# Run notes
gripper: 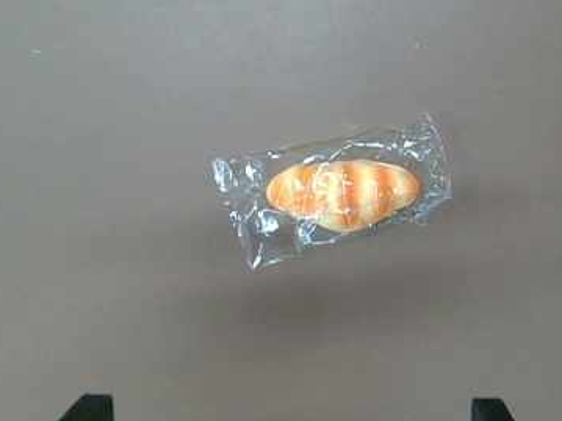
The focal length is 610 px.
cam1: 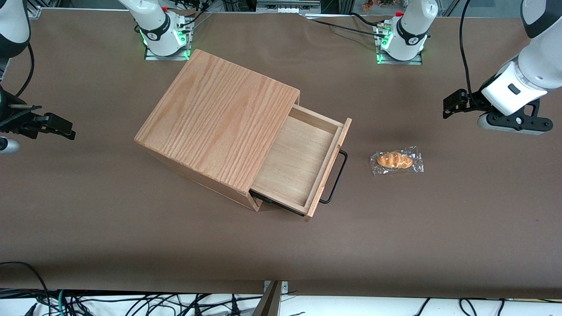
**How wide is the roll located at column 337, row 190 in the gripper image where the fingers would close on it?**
6.1cm.

